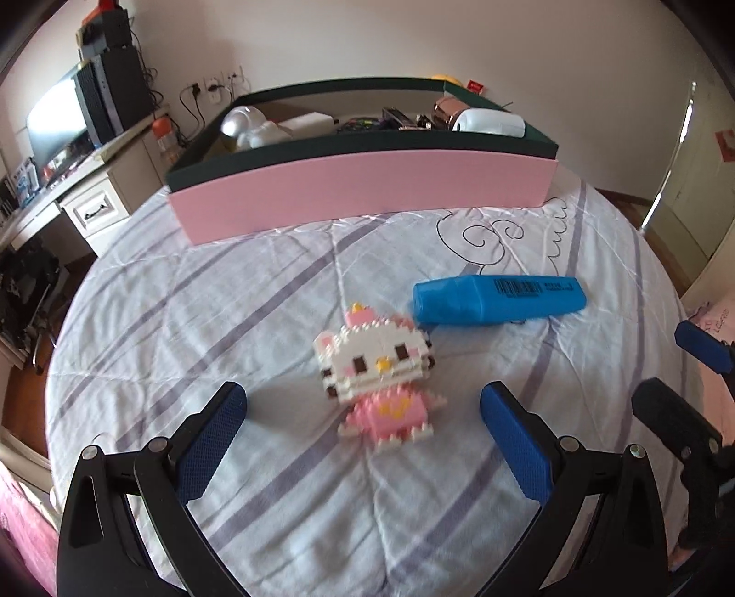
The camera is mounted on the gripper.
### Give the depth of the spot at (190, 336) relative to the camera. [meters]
Approximately 0.131 meters.

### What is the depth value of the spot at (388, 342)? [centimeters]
Approximately 10.2 centimeters.

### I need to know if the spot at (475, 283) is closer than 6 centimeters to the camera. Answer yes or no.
No.

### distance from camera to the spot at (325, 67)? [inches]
Approximately 34.0 inches.

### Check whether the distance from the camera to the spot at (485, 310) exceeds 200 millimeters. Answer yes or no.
No.

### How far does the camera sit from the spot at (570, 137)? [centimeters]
Approximately 116.0 centimeters.

